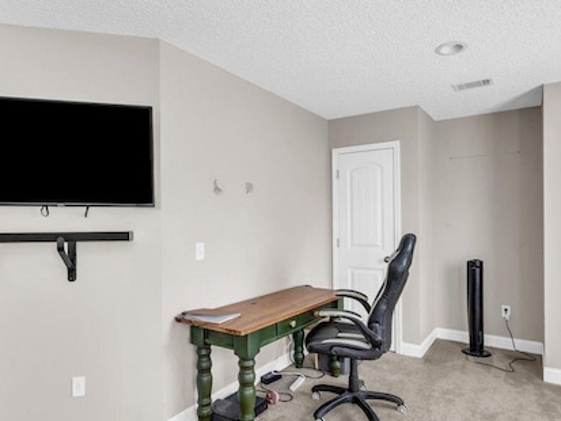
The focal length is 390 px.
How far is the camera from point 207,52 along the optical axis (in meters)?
2.67

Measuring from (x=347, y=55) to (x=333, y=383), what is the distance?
8.26 feet

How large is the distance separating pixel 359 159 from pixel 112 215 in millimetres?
2645

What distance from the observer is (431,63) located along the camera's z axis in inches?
111

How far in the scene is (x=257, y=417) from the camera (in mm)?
2641

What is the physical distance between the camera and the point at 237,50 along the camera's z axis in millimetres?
2656

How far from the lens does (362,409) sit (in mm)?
2639

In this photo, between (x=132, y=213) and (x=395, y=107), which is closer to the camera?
(x=132, y=213)

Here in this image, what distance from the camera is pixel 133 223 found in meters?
2.39

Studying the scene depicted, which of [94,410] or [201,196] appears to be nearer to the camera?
[94,410]

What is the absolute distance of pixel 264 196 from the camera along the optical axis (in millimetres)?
3395

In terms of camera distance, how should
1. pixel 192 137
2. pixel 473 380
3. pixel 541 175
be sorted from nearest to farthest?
pixel 192 137
pixel 473 380
pixel 541 175

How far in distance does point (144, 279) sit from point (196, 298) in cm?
42

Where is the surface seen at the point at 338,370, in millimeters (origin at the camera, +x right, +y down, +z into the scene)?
(500, 1359, 3285)

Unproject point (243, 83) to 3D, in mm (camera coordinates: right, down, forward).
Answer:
(-289, -1013, 3191)

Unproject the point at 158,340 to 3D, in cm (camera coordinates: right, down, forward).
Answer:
(-75, 80, 241)

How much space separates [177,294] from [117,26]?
64.1 inches

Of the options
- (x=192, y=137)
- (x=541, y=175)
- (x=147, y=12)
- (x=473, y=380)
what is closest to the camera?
(x=147, y=12)

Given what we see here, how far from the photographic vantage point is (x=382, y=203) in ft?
13.2

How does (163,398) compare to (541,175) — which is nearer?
(163,398)

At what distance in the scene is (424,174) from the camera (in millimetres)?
3977

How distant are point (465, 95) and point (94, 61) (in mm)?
3002

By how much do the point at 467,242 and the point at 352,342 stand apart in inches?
93.2
